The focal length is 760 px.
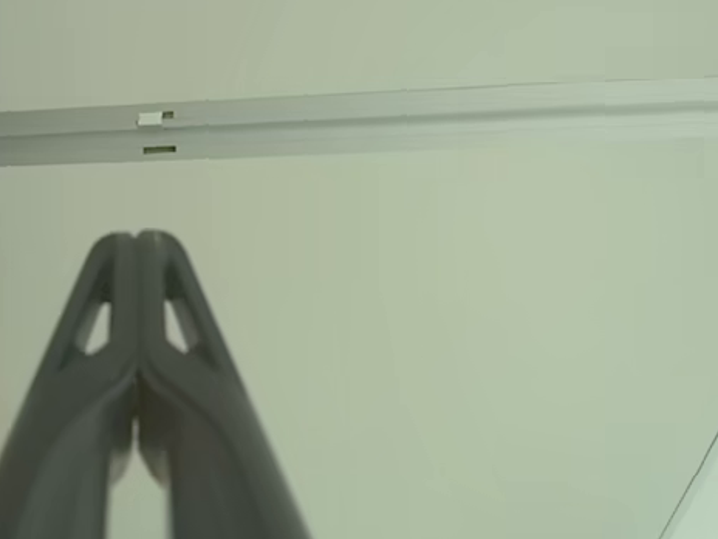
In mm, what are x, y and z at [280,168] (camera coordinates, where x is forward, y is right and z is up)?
(803, -79, 107)

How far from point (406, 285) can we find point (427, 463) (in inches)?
13.16

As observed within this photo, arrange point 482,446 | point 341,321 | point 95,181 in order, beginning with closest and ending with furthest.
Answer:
point 95,181
point 341,321
point 482,446

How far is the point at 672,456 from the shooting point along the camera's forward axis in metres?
1.188

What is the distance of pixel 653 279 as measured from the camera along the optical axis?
0.976m

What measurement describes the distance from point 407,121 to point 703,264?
0.390 meters

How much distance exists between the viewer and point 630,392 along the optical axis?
1096 mm

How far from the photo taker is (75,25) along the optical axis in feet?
2.137

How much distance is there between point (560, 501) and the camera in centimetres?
122.3

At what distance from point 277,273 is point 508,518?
0.576m

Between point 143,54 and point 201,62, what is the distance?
57 millimetres

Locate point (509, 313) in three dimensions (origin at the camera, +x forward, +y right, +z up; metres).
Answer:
(0.986, 0.166, -0.048)

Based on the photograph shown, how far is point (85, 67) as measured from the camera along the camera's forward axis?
0.680 m

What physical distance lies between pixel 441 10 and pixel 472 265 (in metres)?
0.314

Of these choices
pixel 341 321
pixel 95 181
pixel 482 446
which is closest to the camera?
pixel 95 181

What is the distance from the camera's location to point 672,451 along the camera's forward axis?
1.184 m

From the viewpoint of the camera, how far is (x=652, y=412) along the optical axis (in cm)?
112.5

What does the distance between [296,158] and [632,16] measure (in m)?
0.319

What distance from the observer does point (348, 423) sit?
1081mm

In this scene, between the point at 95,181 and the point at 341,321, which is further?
the point at 341,321

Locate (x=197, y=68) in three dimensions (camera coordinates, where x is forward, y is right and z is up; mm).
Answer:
(709, -148, 194)

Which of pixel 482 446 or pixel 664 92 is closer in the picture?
pixel 664 92
